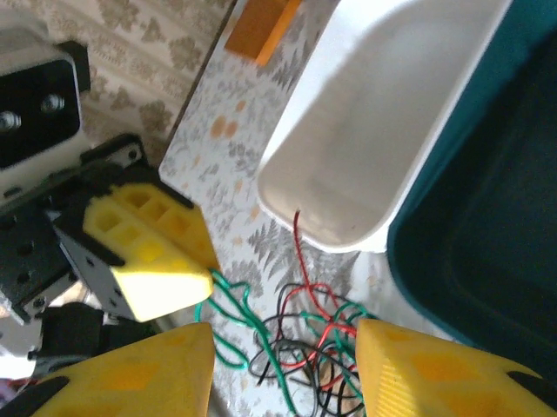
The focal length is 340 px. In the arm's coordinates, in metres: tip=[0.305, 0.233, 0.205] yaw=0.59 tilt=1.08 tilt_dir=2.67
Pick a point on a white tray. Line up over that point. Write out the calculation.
White tray: pixel (392, 65)
Where the gripper would land: (478, 350)
Offset right in the picture ~ -0.012 m
Offset up in the picture ~ 0.259 m
Picture right, in the arm's axes = (cos(yaw), sin(yaw)) = (cos(0.59), sin(0.59)) = (0.831, 0.556)
Picture up, in the arm's axes = (-sin(yaw), cos(yaw)) = (-0.556, 0.831)
Move = offset right * picture right + offset up * picture up = -0.012 * (0.831, 0.556) + 0.259 * (-0.556, 0.831) = (-0.154, 0.209) m
New position = tip + move = (0.305, 0.233) + (-0.154, 0.209) = (0.151, 0.442) m
Length of the move = sqrt((-0.154)**2 + 0.209**2) = 0.260 m
Lined up already (within 0.02 m)? 0.260 >= 0.02, so no
